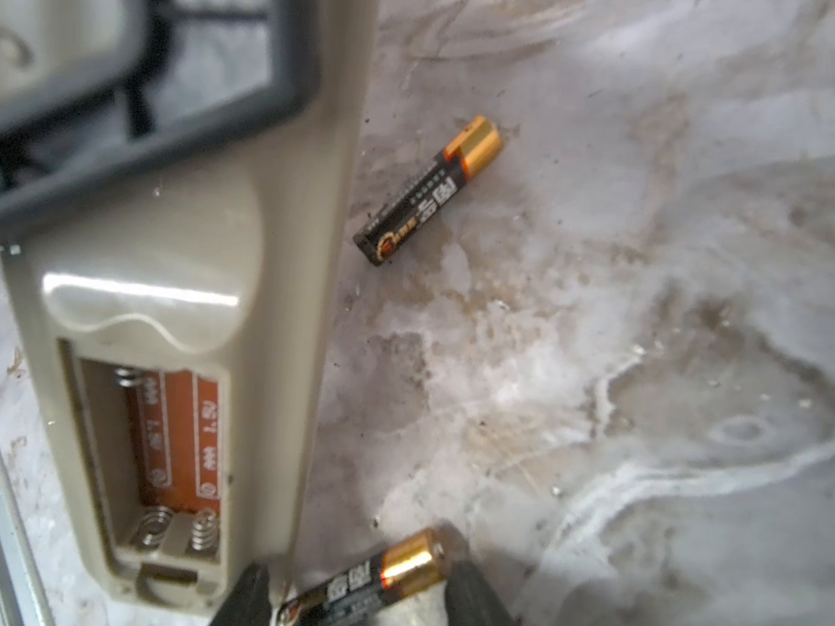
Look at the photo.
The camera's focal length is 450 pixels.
To line the hand up with the battery at (x=474, y=147), how far left or right, and how far up or down? I need it in inches.
=> right by 1.2 in, up by 3.0 in
how far in front of the tool tip is the battery at (x=474, y=147), along the approach
I need it in inches.
=> about 2.2 in
